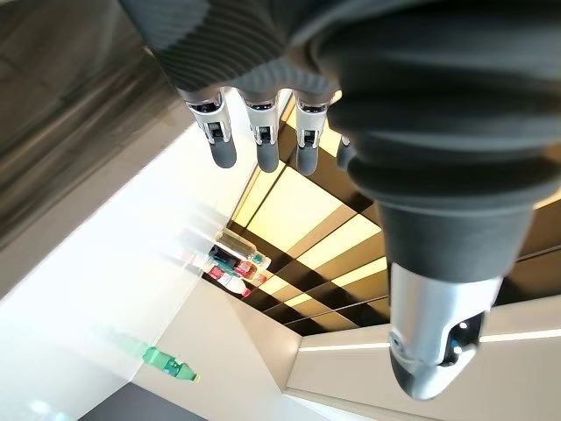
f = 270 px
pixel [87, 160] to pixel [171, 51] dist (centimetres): 10.4
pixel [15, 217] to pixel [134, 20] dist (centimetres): 11.2
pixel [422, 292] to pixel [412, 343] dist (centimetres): 2.3
